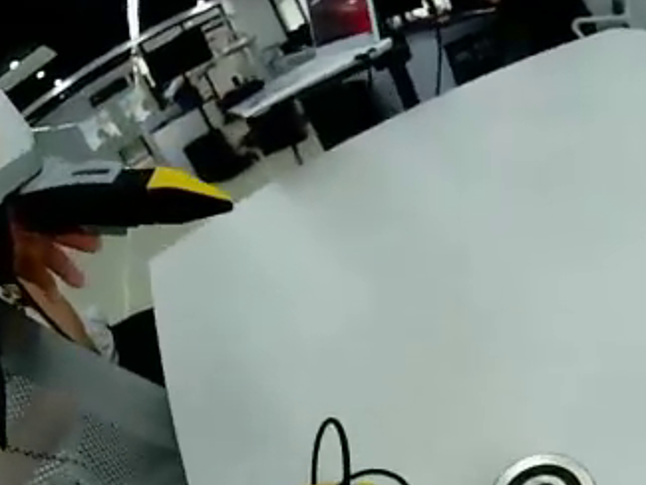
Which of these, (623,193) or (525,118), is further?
(525,118)

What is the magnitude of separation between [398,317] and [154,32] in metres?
5.275

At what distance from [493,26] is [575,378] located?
2.007 meters

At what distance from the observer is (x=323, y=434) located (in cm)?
20.2

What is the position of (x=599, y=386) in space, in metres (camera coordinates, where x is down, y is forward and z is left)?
(0.065, 0.156, -0.127)

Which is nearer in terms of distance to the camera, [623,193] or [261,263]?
[623,193]

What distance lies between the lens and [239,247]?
0.438 meters

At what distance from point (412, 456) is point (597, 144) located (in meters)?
0.335

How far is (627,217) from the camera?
0.237 meters

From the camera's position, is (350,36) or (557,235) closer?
(557,235)

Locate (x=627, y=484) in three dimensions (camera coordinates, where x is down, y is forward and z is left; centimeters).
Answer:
(9.3, 11.3, -11.9)

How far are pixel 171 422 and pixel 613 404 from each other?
0.936 feet

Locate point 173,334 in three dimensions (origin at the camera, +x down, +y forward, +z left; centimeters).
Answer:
(7.9, 34.7, 13.2)

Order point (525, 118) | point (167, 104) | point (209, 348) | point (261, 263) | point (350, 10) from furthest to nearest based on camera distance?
point (167, 104) → point (350, 10) → point (525, 118) → point (261, 263) → point (209, 348)

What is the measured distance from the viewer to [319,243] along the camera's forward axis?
14.71 inches

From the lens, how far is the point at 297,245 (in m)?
0.387

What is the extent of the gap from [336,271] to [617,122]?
1.102ft

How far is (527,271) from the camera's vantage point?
24.0 centimetres

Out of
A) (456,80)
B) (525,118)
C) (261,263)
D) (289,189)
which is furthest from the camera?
(456,80)

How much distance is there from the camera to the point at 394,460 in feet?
0.568

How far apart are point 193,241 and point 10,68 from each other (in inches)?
178.87

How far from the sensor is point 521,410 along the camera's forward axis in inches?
6.54

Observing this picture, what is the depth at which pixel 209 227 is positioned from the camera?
0.531 m
